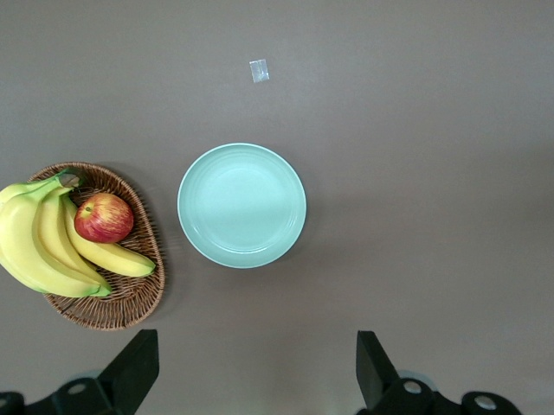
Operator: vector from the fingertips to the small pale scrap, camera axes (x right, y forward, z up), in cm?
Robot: -2.1, 33.3, 27.7
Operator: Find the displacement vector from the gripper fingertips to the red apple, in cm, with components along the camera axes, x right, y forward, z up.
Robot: -23.6, 30.6, 5.0
